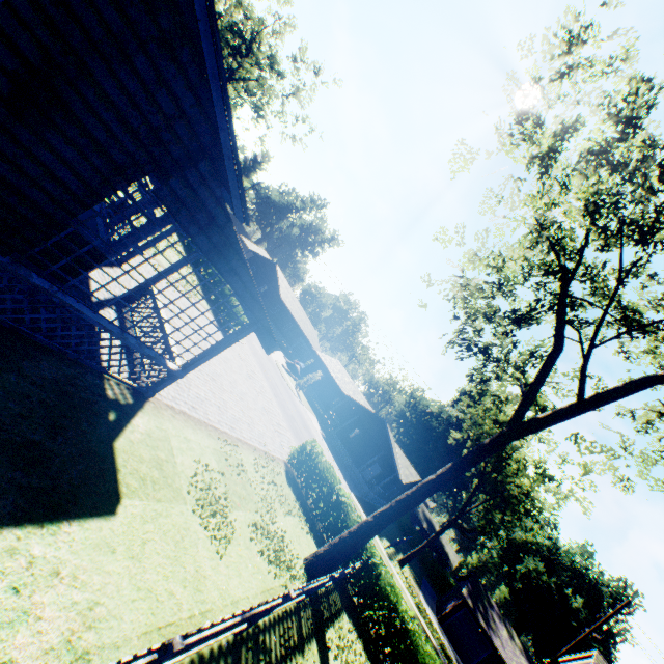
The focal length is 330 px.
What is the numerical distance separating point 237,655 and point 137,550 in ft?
9.32

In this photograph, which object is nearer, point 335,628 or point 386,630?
point 335,628

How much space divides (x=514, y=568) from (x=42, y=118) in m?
84.2

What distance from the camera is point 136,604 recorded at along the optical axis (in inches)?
194

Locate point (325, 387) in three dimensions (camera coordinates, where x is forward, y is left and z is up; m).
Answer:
(47.53, 0.97, -7.95)

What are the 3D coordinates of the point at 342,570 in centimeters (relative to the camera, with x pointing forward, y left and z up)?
(1055, -35, -757)

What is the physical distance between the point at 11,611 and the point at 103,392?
4.15m

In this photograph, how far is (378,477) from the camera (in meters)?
39.8

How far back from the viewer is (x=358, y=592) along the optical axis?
43.1 feet

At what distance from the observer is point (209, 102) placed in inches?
195

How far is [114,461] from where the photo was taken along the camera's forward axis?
6211mm

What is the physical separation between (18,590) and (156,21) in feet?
22.7

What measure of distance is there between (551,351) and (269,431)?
1328 cm

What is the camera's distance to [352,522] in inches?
575

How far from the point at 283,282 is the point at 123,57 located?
48.4 metres

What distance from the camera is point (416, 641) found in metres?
12.2

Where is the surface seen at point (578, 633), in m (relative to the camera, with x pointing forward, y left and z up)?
(52.53, -38.99, -47.69)

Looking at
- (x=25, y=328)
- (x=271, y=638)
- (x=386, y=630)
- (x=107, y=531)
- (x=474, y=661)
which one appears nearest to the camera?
(x=107, y=531)

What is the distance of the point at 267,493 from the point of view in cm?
1187

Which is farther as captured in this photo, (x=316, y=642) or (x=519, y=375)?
(x=519, y=375)

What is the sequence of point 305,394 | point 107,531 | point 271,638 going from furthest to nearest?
1. point 305,394
2. point 271,638
3. point 107,531

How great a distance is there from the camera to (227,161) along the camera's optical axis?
5156mm

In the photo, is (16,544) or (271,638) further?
(271,638)
